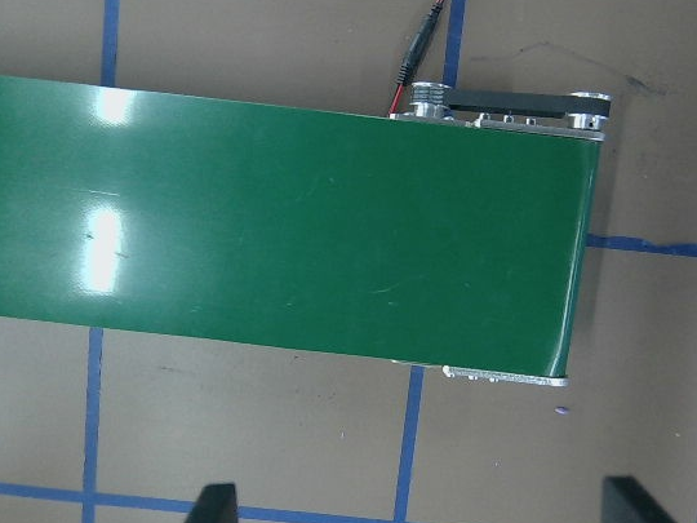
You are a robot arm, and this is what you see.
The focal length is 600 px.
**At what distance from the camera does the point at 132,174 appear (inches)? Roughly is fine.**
~15 in

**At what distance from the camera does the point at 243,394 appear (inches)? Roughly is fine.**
~18 in

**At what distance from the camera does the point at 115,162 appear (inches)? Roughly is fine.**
~15 in

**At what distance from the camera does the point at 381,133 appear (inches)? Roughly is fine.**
~14 in

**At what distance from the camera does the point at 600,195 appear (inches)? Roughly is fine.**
~17 in

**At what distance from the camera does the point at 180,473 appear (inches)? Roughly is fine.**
~19 in

